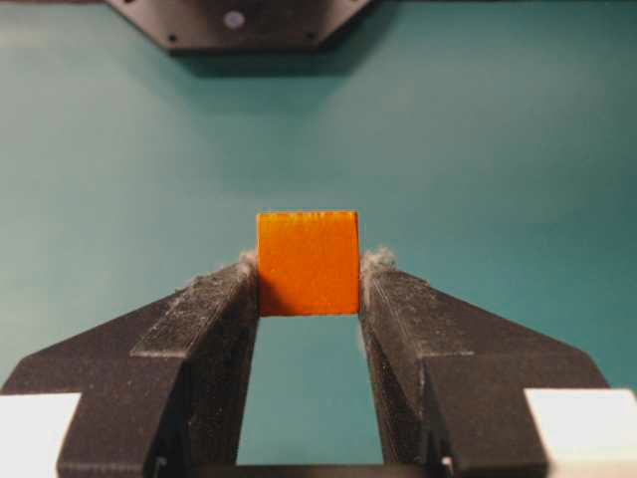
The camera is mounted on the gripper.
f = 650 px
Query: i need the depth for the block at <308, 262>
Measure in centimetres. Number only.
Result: 15.5
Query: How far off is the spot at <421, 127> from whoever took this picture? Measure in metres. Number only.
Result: 0.365
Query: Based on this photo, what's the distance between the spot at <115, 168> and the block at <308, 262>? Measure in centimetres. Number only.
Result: 22.5
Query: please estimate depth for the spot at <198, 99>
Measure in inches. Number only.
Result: 14.5
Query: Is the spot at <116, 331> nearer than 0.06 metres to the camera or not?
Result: no
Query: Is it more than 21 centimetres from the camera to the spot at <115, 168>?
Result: yes
